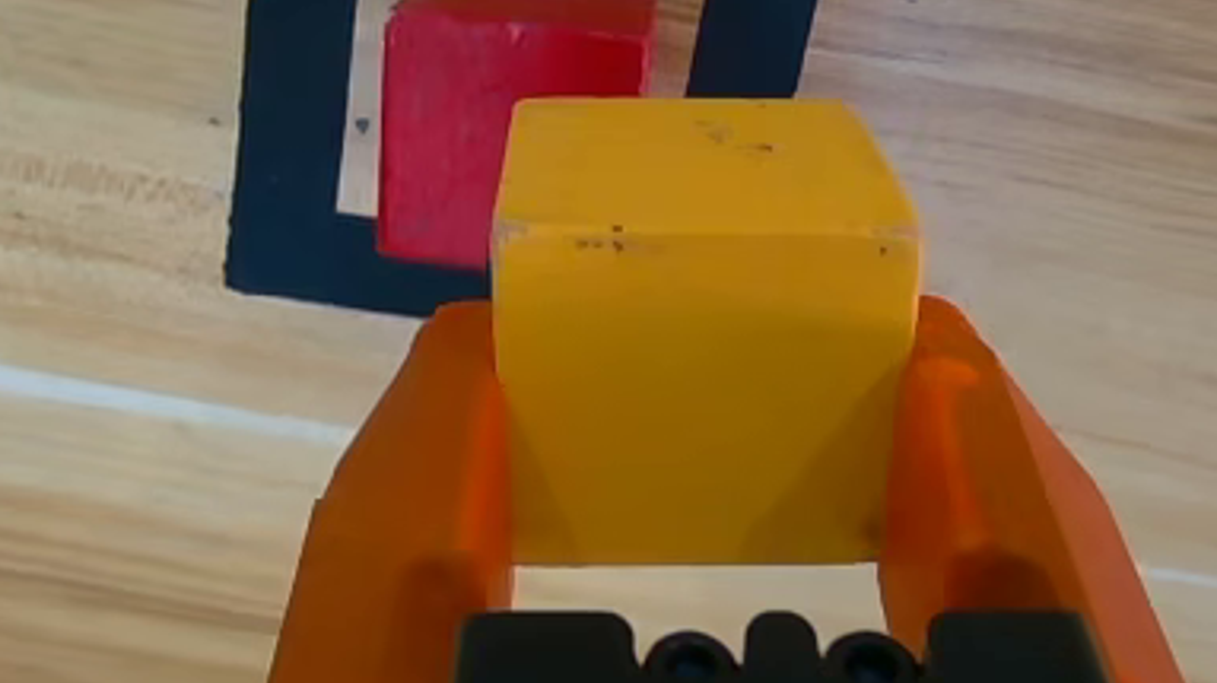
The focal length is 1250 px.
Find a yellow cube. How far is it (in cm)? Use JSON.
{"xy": [707, 262], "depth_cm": 12.0}
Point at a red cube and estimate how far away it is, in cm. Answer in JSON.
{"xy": [471, 46], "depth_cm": 18.7}
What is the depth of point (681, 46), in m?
0.227
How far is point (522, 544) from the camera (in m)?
0.134
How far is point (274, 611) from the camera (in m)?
0.276
